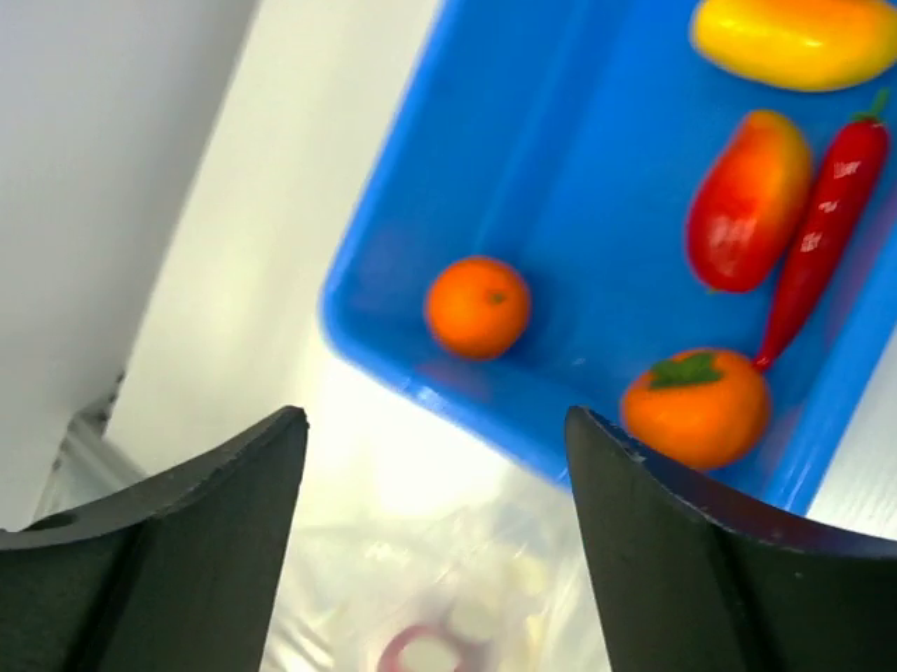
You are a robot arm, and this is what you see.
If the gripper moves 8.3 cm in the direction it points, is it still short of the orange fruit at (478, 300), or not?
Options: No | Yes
Yes
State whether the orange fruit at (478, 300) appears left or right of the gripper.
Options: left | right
right
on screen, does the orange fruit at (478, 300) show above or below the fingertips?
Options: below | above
above
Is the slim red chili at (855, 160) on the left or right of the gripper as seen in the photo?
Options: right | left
right
